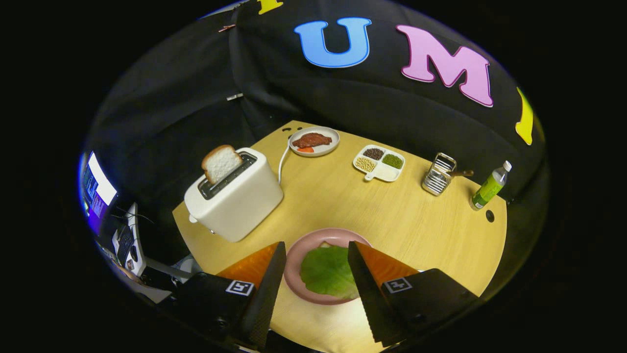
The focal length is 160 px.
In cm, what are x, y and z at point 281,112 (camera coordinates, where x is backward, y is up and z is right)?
(-87.4, 49.4, -22.1)

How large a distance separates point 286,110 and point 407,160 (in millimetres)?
719

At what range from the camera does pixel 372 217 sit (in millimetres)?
389

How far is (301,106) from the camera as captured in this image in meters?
0.749

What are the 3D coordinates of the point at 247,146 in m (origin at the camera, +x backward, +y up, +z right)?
(-0.994, 0.280, -0.475)

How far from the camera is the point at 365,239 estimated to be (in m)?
0.327

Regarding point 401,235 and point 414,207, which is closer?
point 401,235

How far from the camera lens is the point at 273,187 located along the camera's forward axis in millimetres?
383

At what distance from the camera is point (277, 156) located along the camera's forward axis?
23.84 inches

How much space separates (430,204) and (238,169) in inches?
20.38

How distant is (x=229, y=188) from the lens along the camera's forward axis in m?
0.278

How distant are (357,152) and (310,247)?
0.419 metres

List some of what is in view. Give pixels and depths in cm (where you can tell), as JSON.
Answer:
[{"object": "wooden table", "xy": [392, 215], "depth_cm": 38.3}, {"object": "white toaster", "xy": [237, 196], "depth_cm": 30.0}, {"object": "bread slice", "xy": [221, 163], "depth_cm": 30.5}, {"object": "leafy greens", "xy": [327, 270]}, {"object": "pink plate", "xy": [294, 255], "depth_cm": 31.7}]

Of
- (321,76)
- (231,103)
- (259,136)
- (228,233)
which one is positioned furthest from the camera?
(259,136)

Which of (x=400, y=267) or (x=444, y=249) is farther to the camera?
(x=444, y=249)

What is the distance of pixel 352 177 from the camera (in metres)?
0.493

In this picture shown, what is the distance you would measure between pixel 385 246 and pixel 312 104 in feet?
2.421

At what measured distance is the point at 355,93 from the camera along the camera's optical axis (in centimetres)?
53.3
